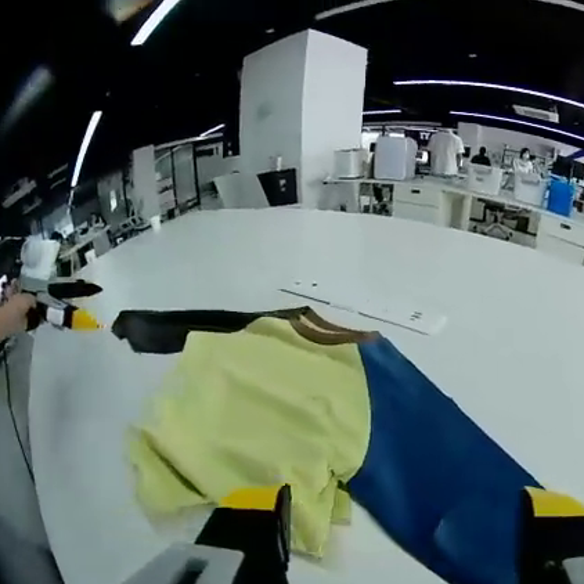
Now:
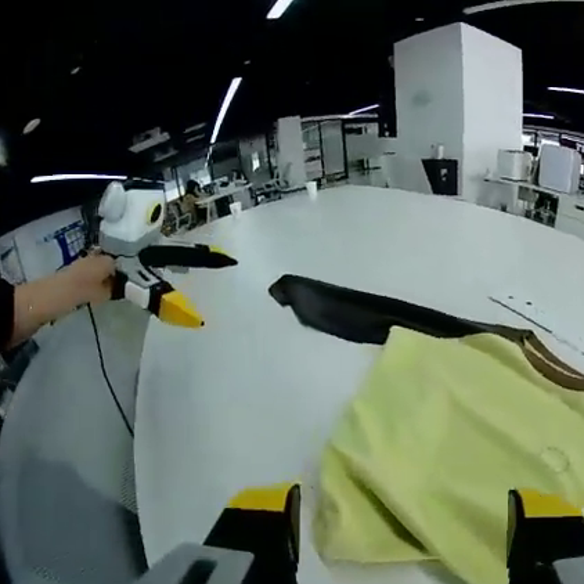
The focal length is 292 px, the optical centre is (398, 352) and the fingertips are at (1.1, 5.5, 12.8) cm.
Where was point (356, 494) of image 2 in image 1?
[157, 461]
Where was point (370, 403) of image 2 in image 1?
[165, 394]
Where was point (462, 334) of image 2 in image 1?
[246, 324]
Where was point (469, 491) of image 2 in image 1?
[241, 445]
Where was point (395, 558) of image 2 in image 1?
[185, 503]
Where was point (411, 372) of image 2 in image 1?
[201, 365]
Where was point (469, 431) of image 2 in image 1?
[243, 399]
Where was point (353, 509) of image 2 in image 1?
[155, 472]
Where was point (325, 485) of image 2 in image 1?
[133, 456]
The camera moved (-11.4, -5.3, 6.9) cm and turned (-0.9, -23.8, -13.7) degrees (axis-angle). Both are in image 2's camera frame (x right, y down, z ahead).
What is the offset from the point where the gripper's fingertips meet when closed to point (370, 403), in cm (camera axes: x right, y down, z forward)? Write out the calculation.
Match in image 1: (165, 394)
Lens distortion: large, but it has little effect on this depth
Corrected for the turn = (165, 394) rotated by (0.9, 23.8, 13.7) degrees = (318, 349)
Parallax in y = 349 - 403 = -54 px
Pixels from centre = 349 - 352 = -3 px
Depth = (focal length · move down - pixels from centre · move ahead) / parallax = (292 · (-5.3) - (-3) · 6.9) / (-54) = (-1547.6 - (-20.7)) / (-54) = -1526.9 / (-54) = 28.3 cm
Right of the camera = (x - centre x) · depth / focal length = (370 - 398) · 28.3 / 292 = -2.7 cm
Down from the camera = (y - centre y) · depth / focal length = (403 - 352) · 28.3 / 292 = 4.9 cm
From the fingertips = (right, down, depth) - fingertips = (-2.7, 4.9, 28.3) - (1.1, 5.5, 12.8) = (-3.8, -0.6, 15.5) cm
Between the fingers? no
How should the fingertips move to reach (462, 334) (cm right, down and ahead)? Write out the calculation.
Match in image 1: (246, 324)
Lens distortion: too large to triangulate
Estimated depth ≈ 36.3 cm
Right of the camera ≈ 8.1 cm
Down from the camera ≈ -2.3 cm
From the fingertips = (right, down, depth) - fingertips = (8.1, -2.3, 36.3) - (1.1, 5.5, 12.8) = (7.0, -7.8, 23.5) cm
Between the fingers? no
